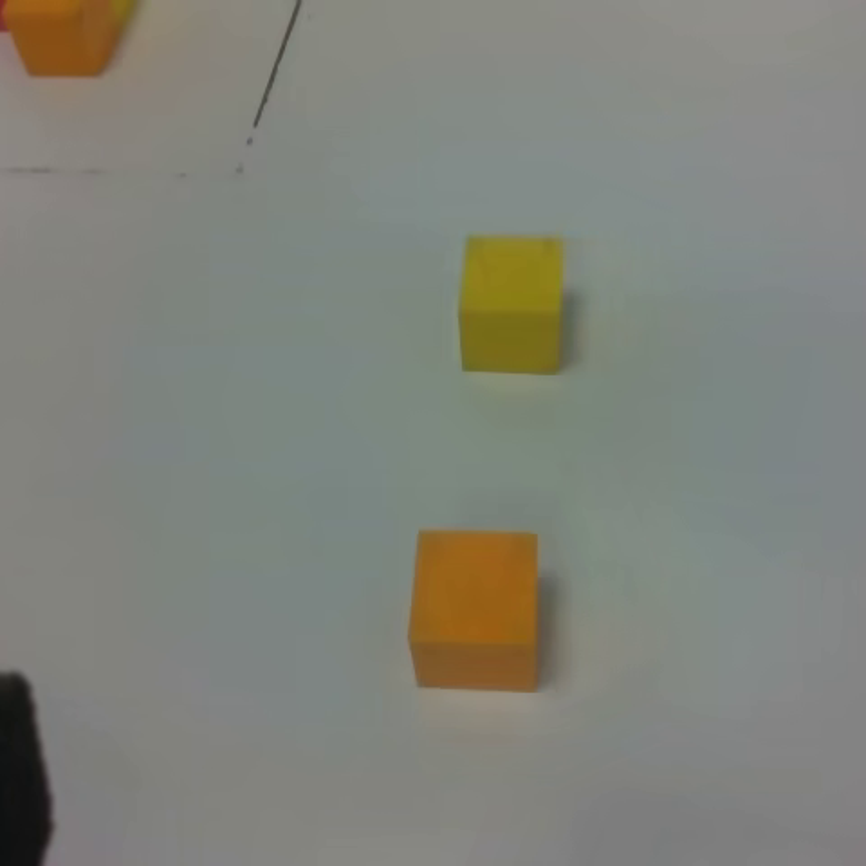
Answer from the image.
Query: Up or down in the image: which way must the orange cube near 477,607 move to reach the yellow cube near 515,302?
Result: up
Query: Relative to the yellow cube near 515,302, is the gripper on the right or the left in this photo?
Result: left
